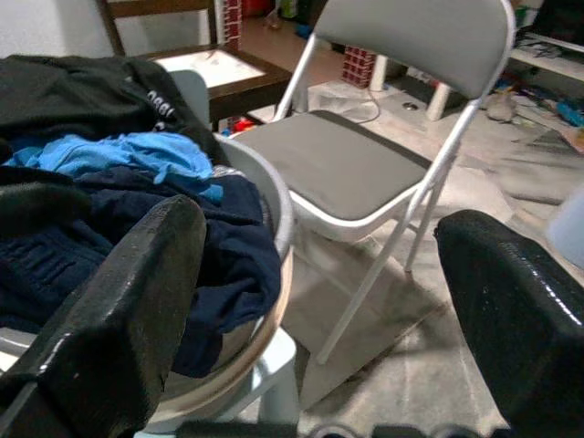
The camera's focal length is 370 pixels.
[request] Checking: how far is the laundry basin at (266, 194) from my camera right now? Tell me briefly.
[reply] The distance from the camera to the laundry basin at (266, 194) is 17.7 in.
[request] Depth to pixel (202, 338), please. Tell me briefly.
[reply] Pixel (202, 338) appears at a camera distance of 10.2 in.
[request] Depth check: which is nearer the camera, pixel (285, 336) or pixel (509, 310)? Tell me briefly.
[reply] Between pixel (285, 336) and pixel (509, 310), the one that comes first in depth is pixel (509, 310).
